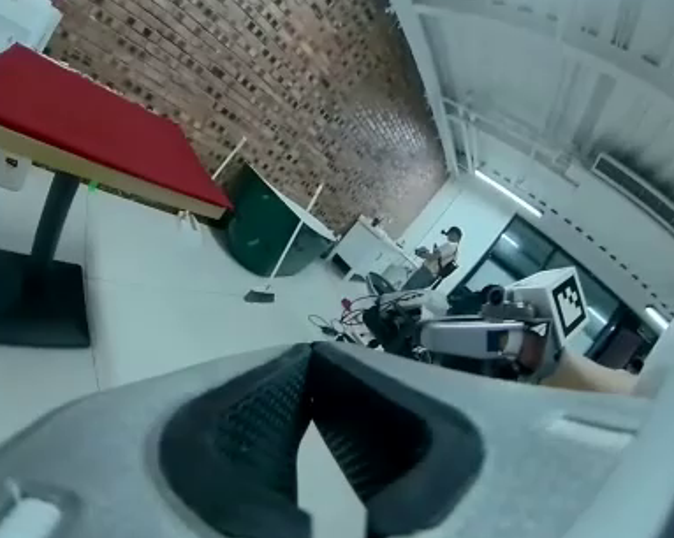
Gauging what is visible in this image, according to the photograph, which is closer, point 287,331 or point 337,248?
point 287,331

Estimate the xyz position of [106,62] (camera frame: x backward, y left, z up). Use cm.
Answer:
(-82.3, 121.2, 103.4)

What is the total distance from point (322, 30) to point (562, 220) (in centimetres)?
492.9

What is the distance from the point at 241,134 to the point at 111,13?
45.39 inches

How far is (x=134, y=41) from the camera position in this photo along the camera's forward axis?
0.838m

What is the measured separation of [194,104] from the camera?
4.346 ft

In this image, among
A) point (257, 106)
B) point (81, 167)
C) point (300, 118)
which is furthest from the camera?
point (300, 118)

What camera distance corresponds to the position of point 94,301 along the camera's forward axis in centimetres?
85.3

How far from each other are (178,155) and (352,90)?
2007 mm

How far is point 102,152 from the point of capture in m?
0.337

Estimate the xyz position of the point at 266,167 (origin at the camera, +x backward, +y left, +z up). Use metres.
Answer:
(-2.063, 0.590, 0.842)

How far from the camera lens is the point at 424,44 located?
2097 millimetres

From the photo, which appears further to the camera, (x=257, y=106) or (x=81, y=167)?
(x=257, y=106)

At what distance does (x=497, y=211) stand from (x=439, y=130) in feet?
6.800

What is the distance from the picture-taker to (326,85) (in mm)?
1822

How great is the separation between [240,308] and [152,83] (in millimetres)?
1466

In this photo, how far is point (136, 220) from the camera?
1.400 m

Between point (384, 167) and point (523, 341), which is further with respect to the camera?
point (384, 167)

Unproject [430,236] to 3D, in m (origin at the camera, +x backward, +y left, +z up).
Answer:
(-4.985, -1.794, 0.589)

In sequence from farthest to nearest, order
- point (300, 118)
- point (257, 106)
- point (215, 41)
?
point (300, 118) → point (257, 106) → point (215, 41)

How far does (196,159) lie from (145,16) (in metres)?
1.110

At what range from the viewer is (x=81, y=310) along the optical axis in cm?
76.2

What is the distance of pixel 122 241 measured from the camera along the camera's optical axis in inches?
46.74
